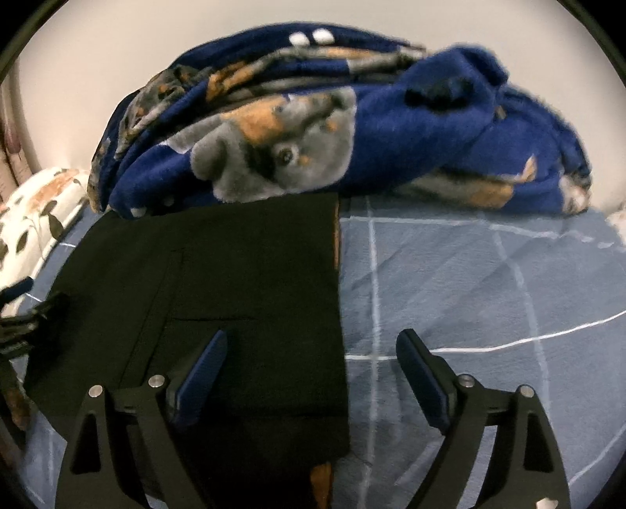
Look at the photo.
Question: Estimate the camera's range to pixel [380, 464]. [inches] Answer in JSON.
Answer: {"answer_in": 3.3}

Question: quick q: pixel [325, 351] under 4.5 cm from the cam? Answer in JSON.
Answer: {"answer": false}

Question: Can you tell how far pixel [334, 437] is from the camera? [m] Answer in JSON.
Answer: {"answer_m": 0.079}

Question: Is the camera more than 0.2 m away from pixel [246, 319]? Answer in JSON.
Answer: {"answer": false}

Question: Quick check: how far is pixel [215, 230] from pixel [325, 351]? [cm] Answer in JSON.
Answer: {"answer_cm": 11.8}

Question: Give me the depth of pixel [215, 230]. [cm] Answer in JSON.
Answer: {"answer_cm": 16.5}

